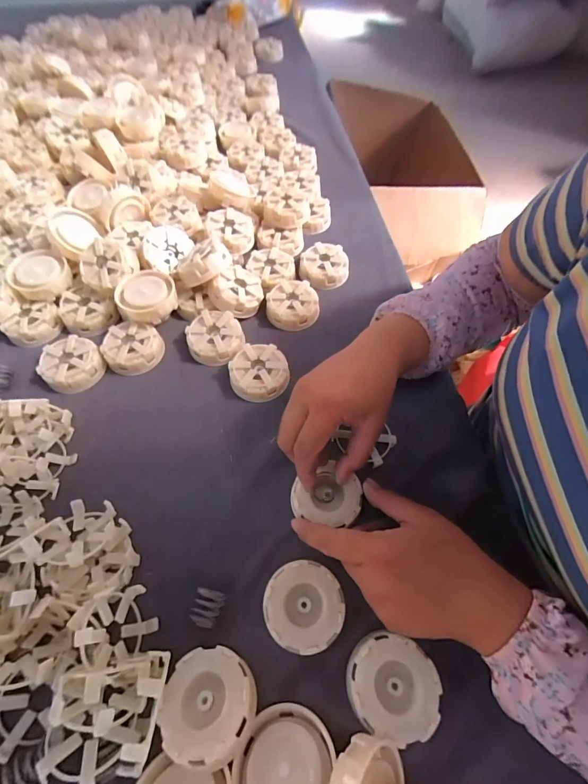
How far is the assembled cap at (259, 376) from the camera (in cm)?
41.0
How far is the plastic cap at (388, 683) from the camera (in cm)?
26.9
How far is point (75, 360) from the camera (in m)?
0.40
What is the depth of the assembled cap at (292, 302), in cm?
46.2
